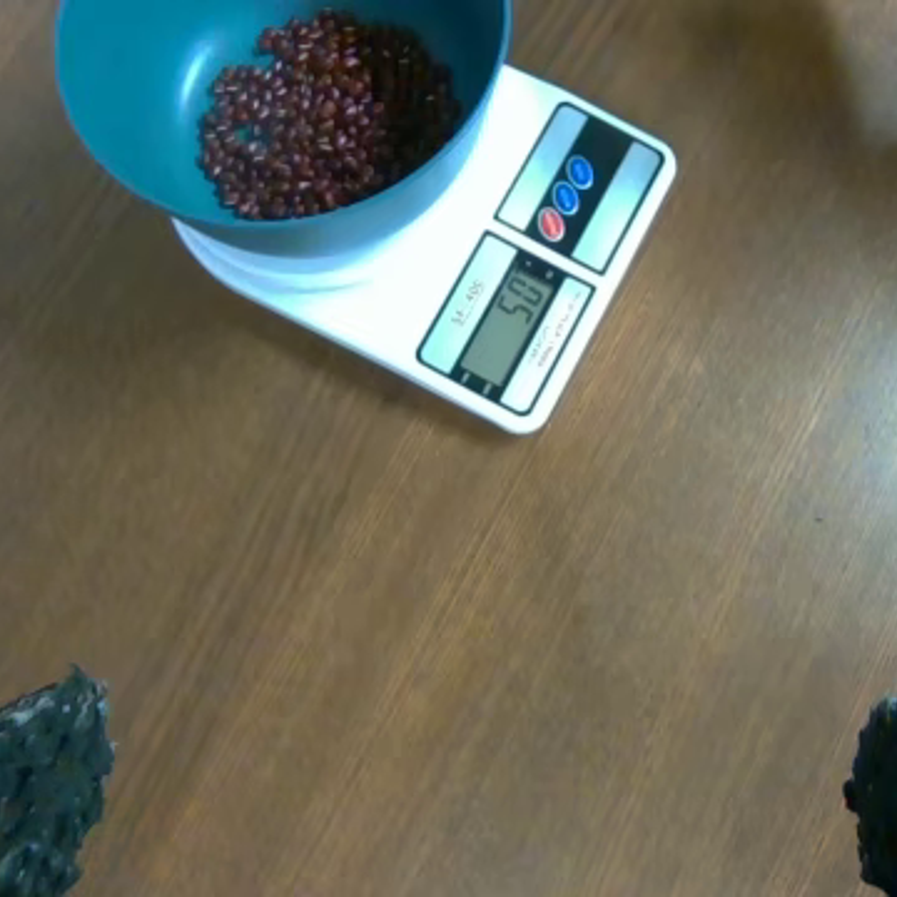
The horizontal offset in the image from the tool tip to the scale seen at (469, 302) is 11 mm to the left.
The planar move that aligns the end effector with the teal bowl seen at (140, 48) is 146 mm to the left and 75 mm up.
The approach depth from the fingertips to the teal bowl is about 298 mm.
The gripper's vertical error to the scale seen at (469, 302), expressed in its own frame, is 26 mm down.
